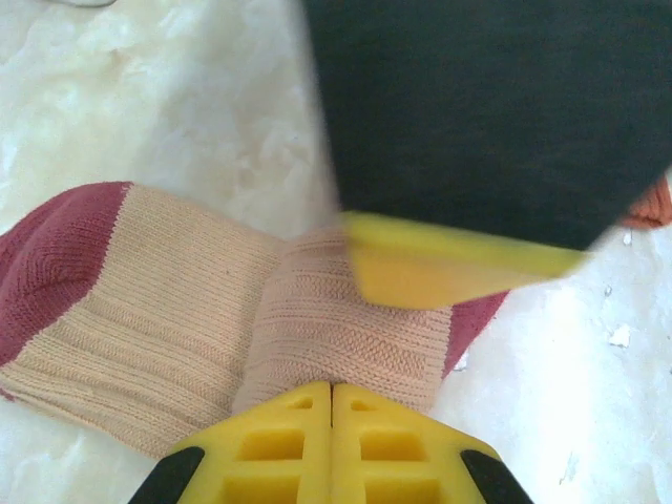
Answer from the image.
The depth of the point at (551, 378) is 13.2cm.
Of the two, the point at (345, 330) and the point at (224, 126), the one nearest the camera is the point at (345, 330).
The depth gap between the point at (294, 273) and the farther point at (188, 78) is 6.7cm.
Of the two, the point at (105, 373) and the point at (198, 78), the one nearest the camera is the point at (105, 373).
